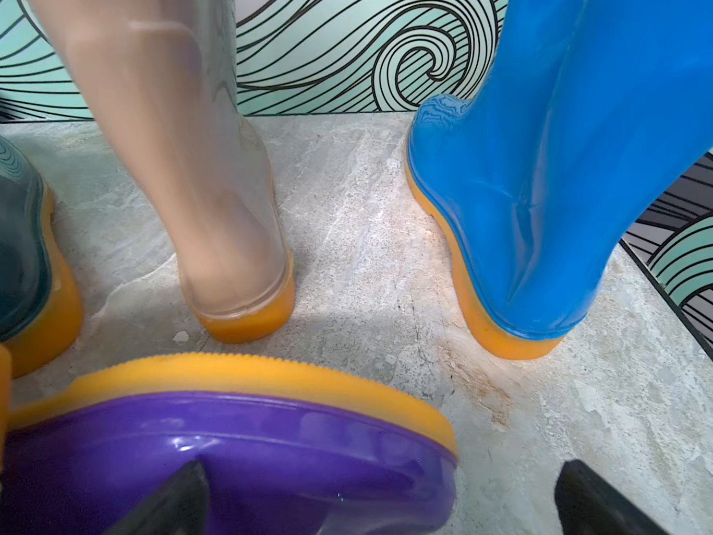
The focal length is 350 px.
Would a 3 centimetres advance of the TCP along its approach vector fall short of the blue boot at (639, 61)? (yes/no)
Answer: Yes.
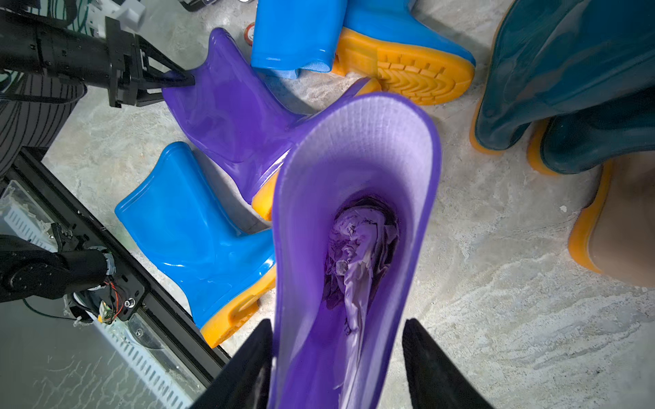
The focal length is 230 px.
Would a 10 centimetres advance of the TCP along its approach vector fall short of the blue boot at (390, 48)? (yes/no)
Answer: Yes.
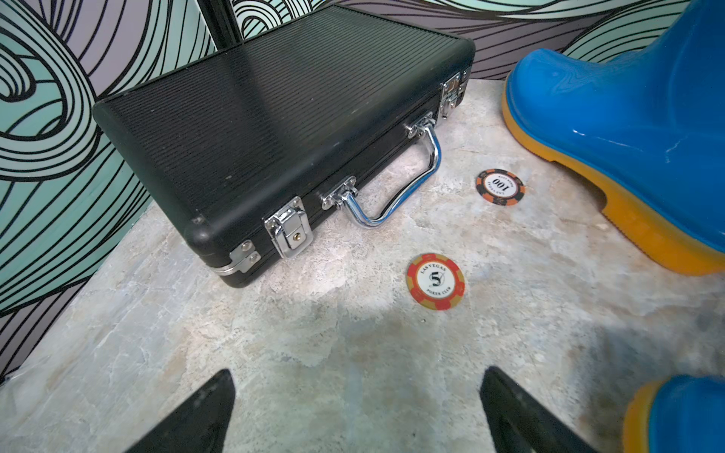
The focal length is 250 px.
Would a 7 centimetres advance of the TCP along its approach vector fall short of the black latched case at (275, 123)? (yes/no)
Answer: Yes.
